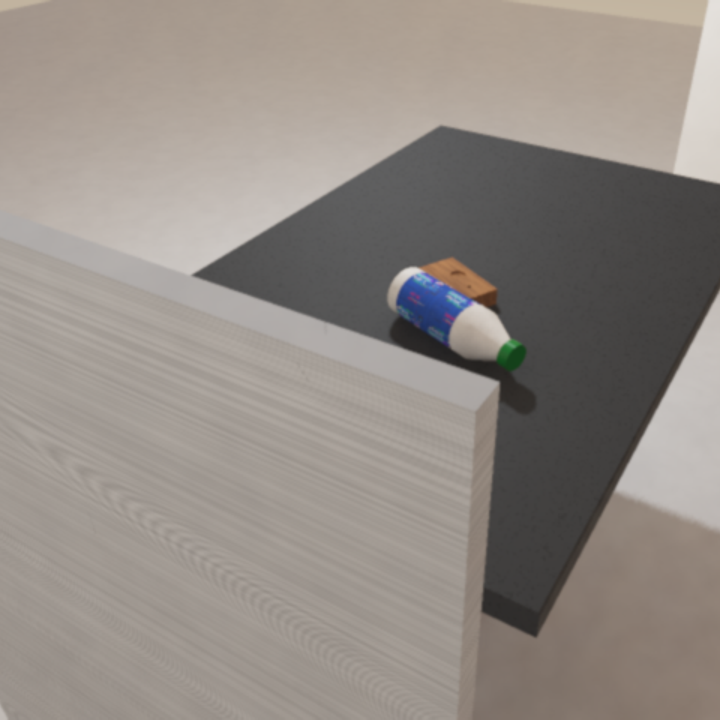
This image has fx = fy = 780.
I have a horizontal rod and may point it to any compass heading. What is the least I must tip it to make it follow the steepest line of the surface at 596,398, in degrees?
0

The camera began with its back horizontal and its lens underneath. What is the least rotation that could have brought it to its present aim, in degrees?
54

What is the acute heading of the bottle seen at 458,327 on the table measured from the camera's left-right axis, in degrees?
53

